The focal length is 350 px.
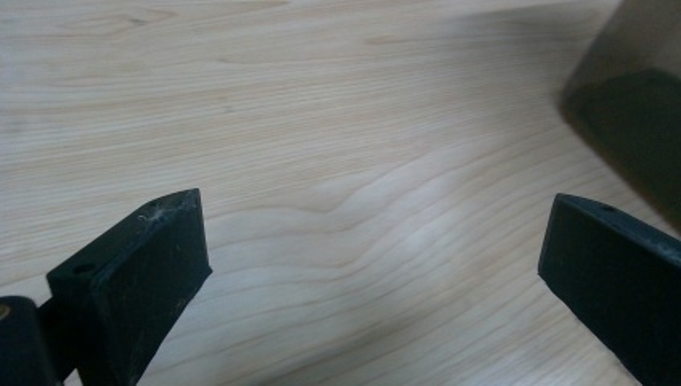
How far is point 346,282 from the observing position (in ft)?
0.44

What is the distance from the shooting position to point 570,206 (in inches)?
3.19

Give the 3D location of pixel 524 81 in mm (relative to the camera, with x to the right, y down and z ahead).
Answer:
(118, -71, 220)

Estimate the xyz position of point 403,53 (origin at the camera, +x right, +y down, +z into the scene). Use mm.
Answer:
(41, -88, 219)

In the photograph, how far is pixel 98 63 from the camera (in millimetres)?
182

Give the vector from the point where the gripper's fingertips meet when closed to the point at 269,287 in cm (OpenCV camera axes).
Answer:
(-3.7, 2.9, 1.7)

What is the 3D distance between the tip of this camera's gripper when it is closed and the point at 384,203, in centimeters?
4.5

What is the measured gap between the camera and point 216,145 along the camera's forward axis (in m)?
0.16

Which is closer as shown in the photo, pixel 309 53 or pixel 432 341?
pixel 432 341

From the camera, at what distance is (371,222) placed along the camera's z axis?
0.493ft

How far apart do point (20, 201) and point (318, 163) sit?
0.12 m

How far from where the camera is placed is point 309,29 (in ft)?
0.72

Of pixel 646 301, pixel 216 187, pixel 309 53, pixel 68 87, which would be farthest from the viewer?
pixel 309 53

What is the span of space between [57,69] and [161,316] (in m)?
0.17

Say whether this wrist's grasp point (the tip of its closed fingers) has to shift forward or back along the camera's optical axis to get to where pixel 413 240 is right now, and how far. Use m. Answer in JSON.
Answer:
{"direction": "forward", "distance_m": 0.035}

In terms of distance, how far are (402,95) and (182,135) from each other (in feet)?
0.39

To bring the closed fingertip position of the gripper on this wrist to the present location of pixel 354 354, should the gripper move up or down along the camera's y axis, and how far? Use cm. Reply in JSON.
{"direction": "down", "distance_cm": 5.0}

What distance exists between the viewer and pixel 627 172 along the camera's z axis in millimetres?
186

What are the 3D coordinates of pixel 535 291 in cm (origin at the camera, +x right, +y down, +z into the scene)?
(8.1, 4.1, 14.3)

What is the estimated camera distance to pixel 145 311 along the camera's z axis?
6.8 cm

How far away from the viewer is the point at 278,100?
0.600 ft

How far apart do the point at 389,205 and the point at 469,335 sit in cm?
6.1

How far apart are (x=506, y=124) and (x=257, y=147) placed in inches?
5.41

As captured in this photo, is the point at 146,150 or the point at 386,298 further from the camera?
the point at 146,150

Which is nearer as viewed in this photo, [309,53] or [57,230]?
[57,230]

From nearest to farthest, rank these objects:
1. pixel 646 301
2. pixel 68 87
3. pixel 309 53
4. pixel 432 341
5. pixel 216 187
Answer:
1. pixel 646 301
2. pixel 432 341
3. pixel 216 187
4. pixel 68 87
5. pixel 309 53

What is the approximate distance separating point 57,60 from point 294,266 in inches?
6.62
